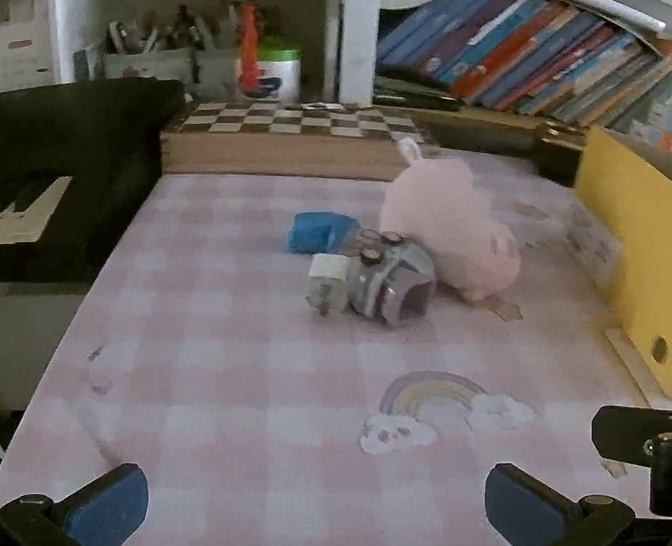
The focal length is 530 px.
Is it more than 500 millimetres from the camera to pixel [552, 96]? Yes
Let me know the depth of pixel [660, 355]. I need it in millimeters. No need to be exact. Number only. 309
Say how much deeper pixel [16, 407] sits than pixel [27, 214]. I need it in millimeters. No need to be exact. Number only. 584
